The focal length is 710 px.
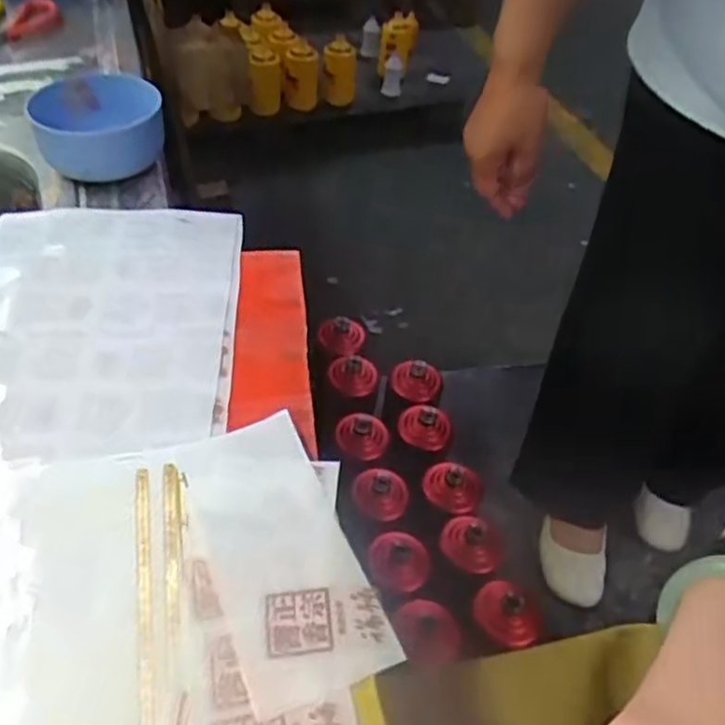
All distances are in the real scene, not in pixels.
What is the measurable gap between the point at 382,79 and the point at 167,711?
2482mm

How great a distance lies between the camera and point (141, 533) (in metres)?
0.37

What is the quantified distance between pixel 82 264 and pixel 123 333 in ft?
0.29

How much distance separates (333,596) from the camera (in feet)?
1.16

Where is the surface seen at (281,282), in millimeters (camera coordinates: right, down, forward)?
(-60, -59, 524)

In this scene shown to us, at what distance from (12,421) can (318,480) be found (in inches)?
7.26

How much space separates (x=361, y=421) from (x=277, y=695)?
0.71 m

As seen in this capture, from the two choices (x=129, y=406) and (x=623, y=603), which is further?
(x=623, y=603)

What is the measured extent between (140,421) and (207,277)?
0.441ft

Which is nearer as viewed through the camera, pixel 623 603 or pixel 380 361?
pixel 623 603

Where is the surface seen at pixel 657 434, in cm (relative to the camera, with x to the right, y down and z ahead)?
(48.6, 11.9, 116.8)

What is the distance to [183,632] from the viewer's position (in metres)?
0.34

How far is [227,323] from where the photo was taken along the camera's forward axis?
0.49 metres

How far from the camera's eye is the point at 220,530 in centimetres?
37.9

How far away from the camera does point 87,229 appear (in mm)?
578

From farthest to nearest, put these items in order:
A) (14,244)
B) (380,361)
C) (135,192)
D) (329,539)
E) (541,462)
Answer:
(380,361) > (541,462) > (135,192) > (14,244) > (329,539)

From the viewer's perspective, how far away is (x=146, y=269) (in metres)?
0.54

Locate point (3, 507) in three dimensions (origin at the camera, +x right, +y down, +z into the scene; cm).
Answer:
(-19.3, 7.8, 38.4)

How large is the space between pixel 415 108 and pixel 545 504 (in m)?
1.85

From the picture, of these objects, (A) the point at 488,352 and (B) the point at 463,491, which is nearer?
(B) the point at 463,491

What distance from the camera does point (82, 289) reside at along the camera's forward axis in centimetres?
51.7

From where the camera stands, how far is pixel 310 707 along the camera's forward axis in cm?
31.9

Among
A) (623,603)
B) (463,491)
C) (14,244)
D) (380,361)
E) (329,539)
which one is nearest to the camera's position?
(329,539)
